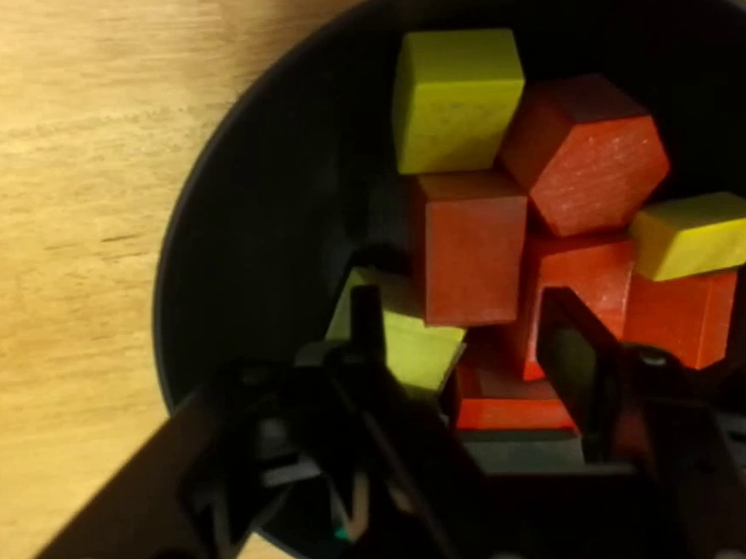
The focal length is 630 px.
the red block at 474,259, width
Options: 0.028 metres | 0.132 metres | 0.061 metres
0.028 metres
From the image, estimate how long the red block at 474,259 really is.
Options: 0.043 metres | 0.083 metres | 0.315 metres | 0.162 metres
0.043 metres
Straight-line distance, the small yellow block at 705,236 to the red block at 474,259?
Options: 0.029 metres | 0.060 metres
0.060 metres
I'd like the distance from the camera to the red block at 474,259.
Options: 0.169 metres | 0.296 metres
0.169 metres
